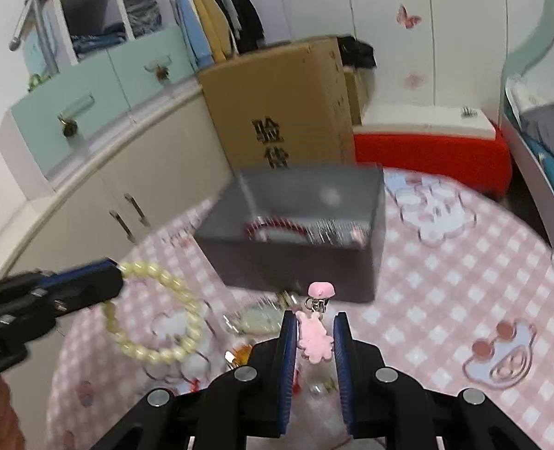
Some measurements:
| point-to-point distance the pink bunny charm located at (314, 339)–the box located at (296, 263) (centimeters) | 8.1 |
| the box located at (296, 263) distance from lens (centimeters) | 20.2 |
| 3D dist point (157, 178) to point (448, 172) (centimeters) | 121.2 |
